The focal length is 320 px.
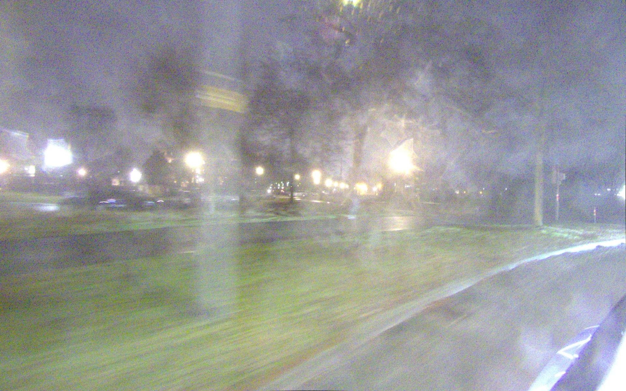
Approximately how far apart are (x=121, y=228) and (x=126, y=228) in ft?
0.45

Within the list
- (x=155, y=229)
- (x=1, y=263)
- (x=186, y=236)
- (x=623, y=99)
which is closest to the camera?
(x=1, y=263)

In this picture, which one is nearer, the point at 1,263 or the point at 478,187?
the point at 1,263

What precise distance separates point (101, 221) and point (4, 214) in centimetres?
535

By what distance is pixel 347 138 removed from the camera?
88.0 ft

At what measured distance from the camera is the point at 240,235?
30.9 feet

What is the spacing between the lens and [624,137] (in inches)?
1104

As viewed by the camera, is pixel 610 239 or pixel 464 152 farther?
pixel 464 152

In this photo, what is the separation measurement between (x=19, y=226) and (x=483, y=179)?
62017 mm

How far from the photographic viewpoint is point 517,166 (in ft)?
181

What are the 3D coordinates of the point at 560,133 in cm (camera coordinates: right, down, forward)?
(1136, -255, 1458)

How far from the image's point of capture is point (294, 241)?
28.0ft

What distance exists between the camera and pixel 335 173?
27.0 meters

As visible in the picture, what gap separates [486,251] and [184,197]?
79.4 ft

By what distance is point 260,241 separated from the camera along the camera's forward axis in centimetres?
851

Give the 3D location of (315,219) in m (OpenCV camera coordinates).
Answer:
(0.28, 1.18, 14.18)

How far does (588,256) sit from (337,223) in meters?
7.67

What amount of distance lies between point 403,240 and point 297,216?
18.9ft

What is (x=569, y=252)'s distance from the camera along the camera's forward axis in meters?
8.49

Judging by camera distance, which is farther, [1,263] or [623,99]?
[623,99]

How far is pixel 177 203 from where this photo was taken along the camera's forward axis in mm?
27123

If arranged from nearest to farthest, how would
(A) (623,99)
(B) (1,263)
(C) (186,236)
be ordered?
(B) (1,263)
(C) (186,236)
(A) (623,99)

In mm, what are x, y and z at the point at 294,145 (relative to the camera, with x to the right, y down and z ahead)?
(-1291, -3918, 28530)
